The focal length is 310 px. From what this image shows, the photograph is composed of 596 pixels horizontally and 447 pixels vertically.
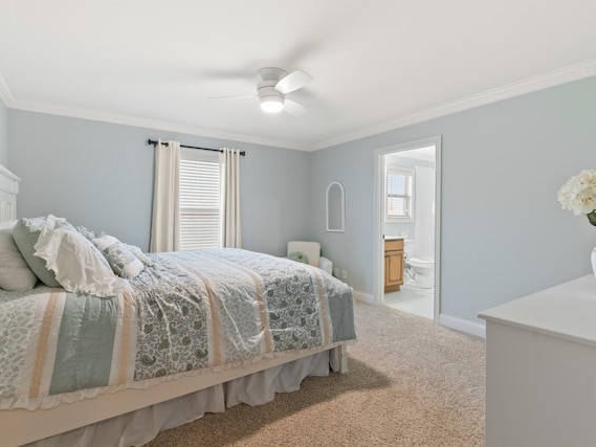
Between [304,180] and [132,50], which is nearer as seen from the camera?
[132,50]

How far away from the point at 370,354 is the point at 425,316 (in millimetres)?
1370

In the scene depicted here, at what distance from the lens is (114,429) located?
161 centimetres

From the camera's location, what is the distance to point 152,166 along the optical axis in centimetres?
388

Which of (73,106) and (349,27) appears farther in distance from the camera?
(73,106)

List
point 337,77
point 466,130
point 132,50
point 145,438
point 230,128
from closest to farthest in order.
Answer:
point 145,438
point 132,50
point 337,77
point 466,130
point 230,128

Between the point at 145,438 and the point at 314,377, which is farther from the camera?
the point at 314,377

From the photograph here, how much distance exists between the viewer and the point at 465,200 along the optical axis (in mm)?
3194

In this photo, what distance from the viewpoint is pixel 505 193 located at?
2904 millimetres

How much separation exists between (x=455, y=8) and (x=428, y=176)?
14.7 ft

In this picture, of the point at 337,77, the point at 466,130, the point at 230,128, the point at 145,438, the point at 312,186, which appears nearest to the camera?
the point at 145,438

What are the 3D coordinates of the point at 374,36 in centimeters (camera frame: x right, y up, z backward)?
(50, 123, -202)

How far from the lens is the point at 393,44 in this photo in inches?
83.3

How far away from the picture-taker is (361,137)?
4.29 metres

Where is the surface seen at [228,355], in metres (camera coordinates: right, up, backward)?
(-0.41, -0.79, -1.82)

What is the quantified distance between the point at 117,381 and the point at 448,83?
3.27m

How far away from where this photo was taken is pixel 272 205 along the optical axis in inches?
191

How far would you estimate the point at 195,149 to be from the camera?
4123mm

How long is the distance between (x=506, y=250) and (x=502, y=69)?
1.59m

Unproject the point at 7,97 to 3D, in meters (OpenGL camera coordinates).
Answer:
(-2.87, 1.24, -2.99)

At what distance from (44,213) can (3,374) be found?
263 cm

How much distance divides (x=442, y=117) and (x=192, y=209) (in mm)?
3275

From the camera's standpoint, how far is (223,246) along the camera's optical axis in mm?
4342
